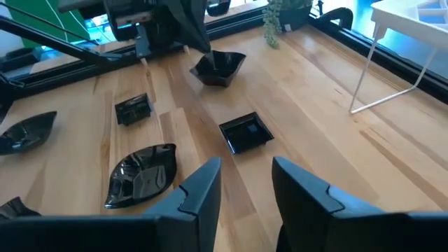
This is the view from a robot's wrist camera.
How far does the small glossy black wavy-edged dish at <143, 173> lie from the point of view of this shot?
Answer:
~31.3 centimeters.
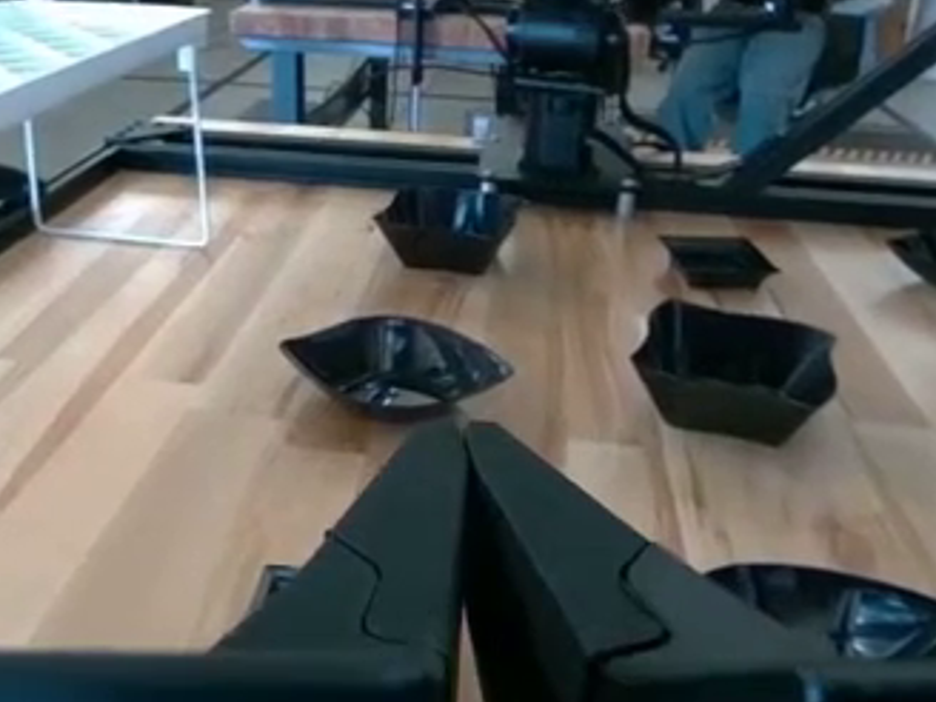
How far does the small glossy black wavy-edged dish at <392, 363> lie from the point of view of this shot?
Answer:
~46.7 centimeters.
